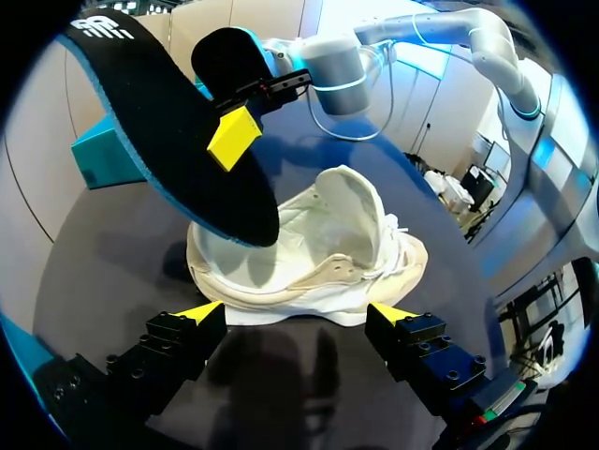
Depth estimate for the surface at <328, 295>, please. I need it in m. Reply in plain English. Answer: The surface at <328, 295> appears at a camera distance of 0.16 m.
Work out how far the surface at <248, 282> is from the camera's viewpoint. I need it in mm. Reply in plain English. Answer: The surface at <248, 282> lies at roughly 156 mm from the camera.
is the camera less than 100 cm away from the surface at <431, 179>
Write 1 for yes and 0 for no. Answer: 0
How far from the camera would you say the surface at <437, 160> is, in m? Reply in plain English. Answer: The surface at <437, 160> is at a depth of 2.08 m.
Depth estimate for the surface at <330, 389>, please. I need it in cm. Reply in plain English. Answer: The surface at <330, 389> has a depth from the camera of 16 cm.
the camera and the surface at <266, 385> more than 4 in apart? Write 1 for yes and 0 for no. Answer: 1
